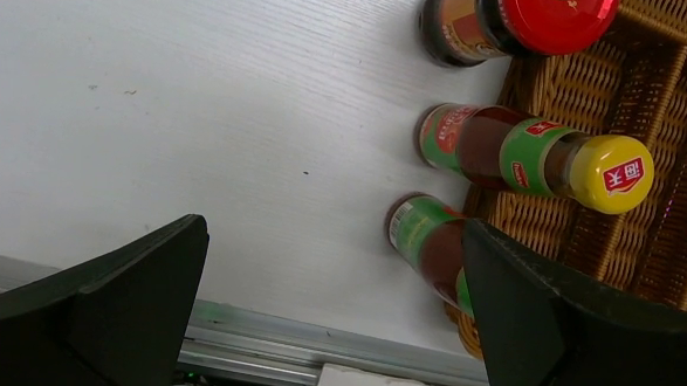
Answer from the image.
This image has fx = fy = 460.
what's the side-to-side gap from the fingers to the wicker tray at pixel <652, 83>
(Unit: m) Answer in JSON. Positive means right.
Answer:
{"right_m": 0.242}
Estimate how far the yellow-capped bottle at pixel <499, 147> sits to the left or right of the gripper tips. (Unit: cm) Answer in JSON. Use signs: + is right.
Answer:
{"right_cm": 8.5}
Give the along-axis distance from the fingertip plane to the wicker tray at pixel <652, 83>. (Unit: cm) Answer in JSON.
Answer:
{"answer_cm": 20.2}
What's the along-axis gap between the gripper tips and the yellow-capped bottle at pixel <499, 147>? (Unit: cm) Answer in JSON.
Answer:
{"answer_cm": 8.6}
